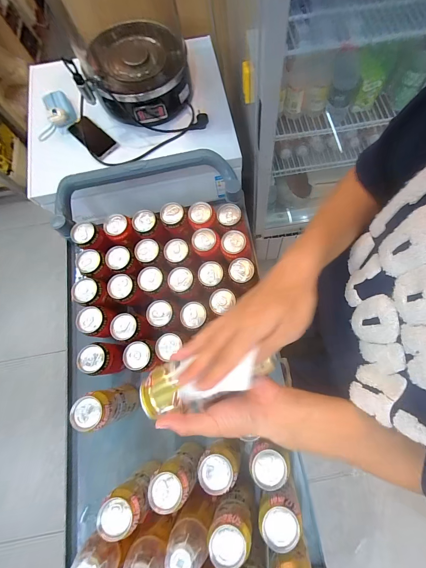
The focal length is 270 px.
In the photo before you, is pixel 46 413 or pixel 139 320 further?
pixel 46 413

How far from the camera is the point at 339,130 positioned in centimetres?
81.6

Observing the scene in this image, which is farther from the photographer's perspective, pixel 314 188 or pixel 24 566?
pixel 24 566

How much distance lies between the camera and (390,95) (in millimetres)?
765

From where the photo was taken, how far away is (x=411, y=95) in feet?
2.444

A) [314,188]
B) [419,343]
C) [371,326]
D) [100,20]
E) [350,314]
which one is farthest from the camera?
[314,188]

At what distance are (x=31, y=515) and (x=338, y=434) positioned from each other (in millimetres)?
1734

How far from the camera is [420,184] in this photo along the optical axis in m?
0.240

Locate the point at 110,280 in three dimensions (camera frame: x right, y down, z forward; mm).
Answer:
(-211, -11, 608)

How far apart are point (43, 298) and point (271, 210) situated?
141.0cm

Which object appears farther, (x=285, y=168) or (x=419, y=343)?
(x=285, y=168)

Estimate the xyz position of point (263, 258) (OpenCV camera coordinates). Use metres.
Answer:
(0.283, -0.142, 1.468)

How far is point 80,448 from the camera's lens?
0.674 meters

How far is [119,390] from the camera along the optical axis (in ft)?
1.931

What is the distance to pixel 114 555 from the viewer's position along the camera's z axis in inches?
17.93

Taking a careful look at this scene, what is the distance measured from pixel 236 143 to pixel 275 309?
73.8cm

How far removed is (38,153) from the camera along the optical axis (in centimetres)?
83.8

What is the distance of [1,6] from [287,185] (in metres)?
1.949

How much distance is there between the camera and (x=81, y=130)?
2.748 feet

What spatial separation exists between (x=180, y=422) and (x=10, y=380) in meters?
1.600

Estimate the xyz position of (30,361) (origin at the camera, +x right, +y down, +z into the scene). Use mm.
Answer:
(-929, 396, 1559)

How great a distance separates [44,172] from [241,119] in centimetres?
77.5

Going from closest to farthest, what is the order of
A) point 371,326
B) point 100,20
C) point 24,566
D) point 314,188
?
point 371,326
point 100,20
point 314,188
point 24,566
